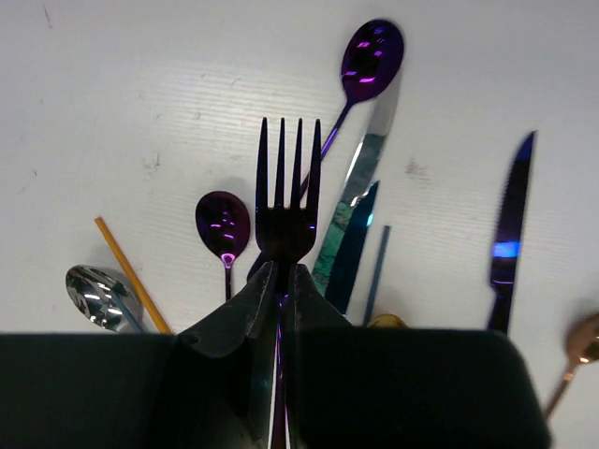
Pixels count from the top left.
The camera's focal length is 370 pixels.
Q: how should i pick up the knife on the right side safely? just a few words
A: by the handle, not the blade
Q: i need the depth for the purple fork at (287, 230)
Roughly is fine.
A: 14 cm
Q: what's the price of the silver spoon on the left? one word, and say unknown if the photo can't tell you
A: unknown
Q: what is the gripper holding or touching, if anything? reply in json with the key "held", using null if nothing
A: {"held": "fork"}
